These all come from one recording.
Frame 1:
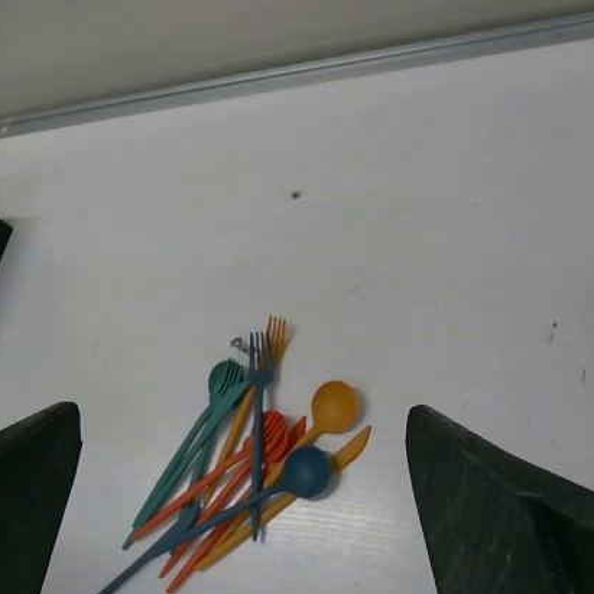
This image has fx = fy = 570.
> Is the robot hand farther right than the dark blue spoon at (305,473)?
Nope
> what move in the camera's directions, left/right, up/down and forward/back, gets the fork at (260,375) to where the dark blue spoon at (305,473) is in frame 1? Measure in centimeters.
Right: 3.6 cm, down: 7.5 cm and back: 5.8 cm
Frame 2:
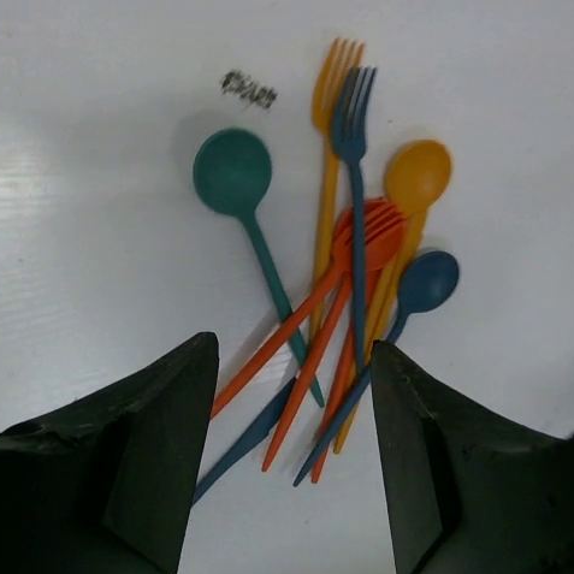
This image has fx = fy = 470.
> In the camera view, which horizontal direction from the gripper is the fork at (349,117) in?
Right
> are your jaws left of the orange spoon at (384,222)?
Yep
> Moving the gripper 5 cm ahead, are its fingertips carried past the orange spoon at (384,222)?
Nope
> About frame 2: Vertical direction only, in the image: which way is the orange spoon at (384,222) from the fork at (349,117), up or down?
Down
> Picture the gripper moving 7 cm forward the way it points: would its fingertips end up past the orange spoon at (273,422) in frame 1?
Nope
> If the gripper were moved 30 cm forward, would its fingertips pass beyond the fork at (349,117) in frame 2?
Yep
